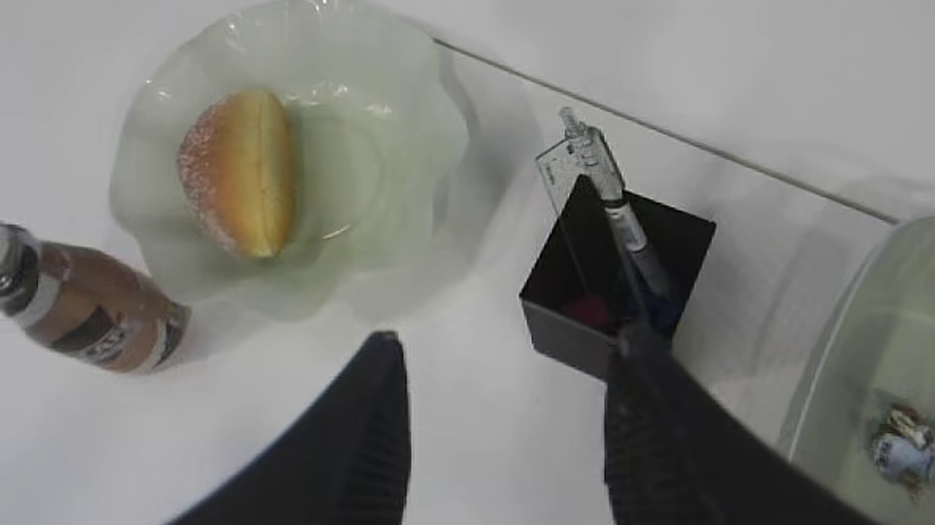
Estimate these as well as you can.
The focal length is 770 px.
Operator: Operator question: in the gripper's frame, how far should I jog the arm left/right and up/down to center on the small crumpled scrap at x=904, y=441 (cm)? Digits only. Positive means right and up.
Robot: (21.1, -21.3)
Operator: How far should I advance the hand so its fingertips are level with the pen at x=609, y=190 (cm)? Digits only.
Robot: 23.5
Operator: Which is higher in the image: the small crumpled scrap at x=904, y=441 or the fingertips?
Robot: the fingertips
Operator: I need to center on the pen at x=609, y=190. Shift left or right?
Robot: right
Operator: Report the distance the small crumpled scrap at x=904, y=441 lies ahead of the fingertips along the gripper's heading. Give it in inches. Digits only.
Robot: 8.2
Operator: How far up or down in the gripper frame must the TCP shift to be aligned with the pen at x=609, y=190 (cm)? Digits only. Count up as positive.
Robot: -8.1
